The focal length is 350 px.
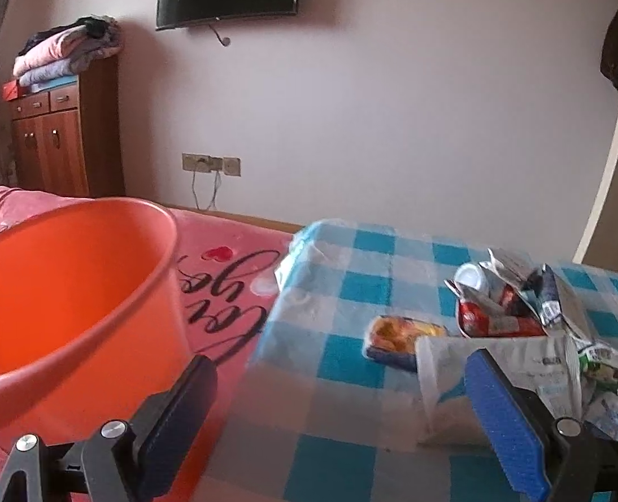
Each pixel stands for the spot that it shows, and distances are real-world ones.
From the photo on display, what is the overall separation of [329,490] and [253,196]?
5.246 ft

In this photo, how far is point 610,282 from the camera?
1.370 ft

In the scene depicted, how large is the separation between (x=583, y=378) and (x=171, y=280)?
35.5 cm

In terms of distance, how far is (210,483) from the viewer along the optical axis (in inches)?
7.40

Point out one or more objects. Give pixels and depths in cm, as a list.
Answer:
- orange bucket (52, 301): 25.0 cm

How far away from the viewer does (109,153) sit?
171.0 cm

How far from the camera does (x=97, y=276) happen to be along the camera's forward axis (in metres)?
0.268

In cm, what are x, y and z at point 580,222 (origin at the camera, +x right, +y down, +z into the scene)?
(126.7, -15.1, 126.3)

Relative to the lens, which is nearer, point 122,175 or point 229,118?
point 229,118

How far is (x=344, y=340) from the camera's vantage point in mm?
316

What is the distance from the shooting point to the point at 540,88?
3.522ft

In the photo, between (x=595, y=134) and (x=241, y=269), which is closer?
(x=241, y=269)

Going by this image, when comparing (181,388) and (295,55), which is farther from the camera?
(295,55)

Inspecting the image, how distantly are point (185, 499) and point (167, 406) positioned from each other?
0.579 ft

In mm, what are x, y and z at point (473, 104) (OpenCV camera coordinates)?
(655, -605, 1208)

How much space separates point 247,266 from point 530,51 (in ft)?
4.433

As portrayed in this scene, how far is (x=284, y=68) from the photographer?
1361 mm

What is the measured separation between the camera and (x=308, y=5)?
1.196m
